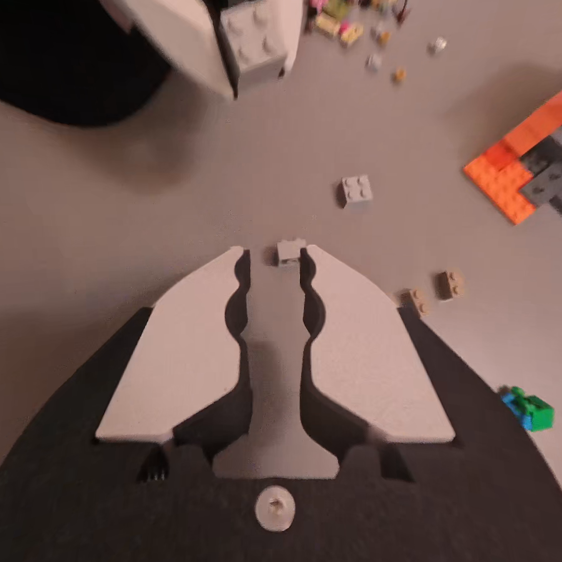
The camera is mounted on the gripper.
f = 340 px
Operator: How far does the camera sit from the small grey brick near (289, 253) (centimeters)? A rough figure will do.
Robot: 19 cm
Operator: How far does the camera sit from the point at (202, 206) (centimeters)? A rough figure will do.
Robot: 20 cm
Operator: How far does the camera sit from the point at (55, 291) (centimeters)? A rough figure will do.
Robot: 19 cm
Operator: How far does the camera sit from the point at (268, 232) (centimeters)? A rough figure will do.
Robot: 20 cm
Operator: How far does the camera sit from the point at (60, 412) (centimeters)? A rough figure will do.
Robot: 7 cm
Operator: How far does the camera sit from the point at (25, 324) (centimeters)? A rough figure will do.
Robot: 18 cm
